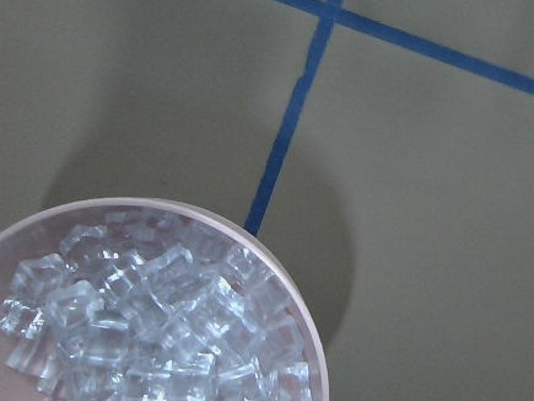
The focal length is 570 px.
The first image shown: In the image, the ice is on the left.
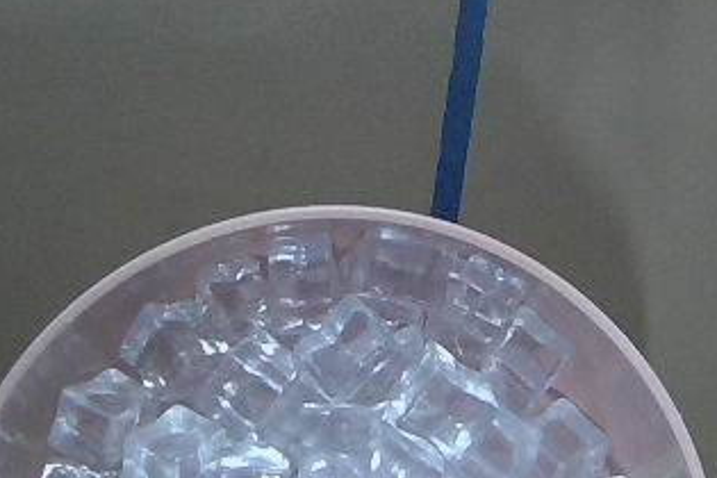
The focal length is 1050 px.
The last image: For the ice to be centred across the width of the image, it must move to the right.
